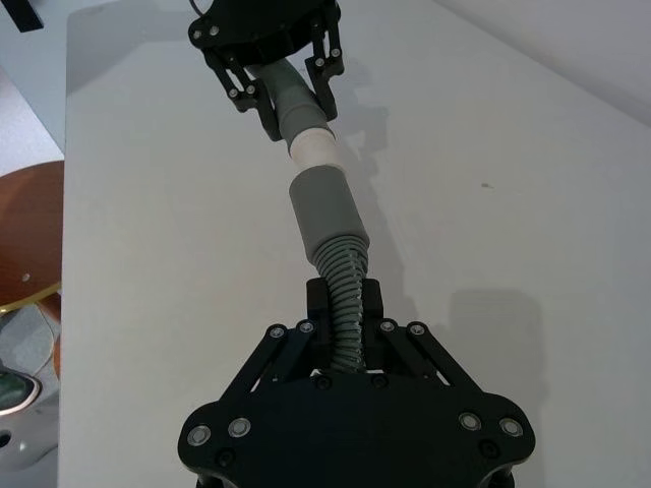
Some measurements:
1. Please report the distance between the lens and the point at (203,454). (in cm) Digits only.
10.1
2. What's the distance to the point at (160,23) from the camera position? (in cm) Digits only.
64.6
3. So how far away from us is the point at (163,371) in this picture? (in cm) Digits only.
27.8
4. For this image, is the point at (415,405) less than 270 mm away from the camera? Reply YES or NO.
YES.
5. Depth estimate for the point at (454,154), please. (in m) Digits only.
0.361
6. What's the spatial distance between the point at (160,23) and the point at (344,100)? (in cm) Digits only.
41.0
